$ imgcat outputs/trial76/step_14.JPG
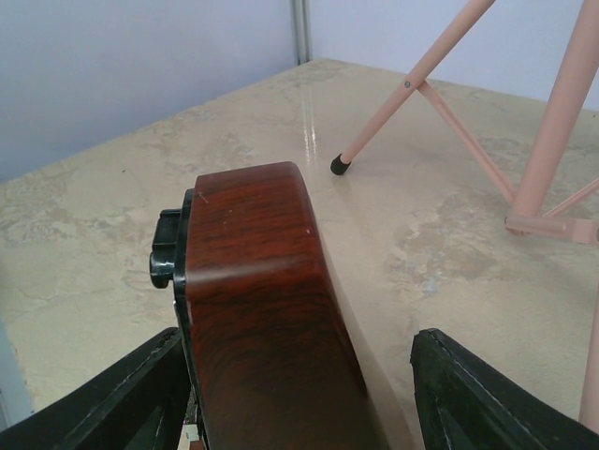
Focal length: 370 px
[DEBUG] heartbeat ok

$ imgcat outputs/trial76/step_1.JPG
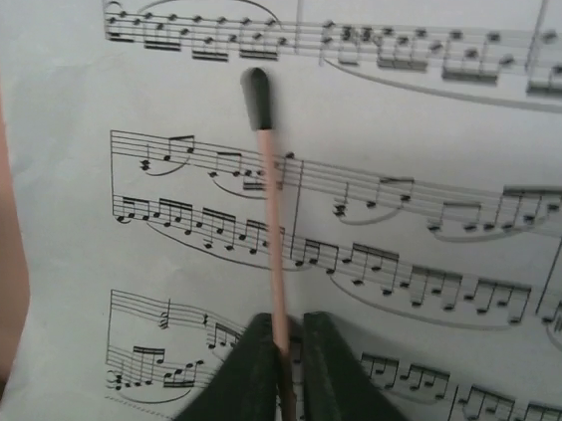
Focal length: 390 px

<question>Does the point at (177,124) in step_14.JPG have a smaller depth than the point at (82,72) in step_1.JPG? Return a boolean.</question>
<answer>False</answer>
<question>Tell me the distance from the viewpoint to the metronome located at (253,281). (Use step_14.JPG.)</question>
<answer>About 6.3 centimetres.</answer>
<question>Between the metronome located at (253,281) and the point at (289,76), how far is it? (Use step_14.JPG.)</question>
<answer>About 74.9 centimetres.</answer>
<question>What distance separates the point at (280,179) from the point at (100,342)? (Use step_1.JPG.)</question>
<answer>About 8.1 centimetres.</answer>
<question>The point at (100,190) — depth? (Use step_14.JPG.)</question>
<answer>About 46.8 centimetres.</answer>
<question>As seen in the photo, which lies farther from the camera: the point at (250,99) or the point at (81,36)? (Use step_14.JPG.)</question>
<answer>The point at (250,99).</answer>
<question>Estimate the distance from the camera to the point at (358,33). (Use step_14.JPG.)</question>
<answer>About 72.6 centimetres.</answer>
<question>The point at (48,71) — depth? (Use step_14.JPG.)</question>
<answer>About 53.3 centimetres.</answer>
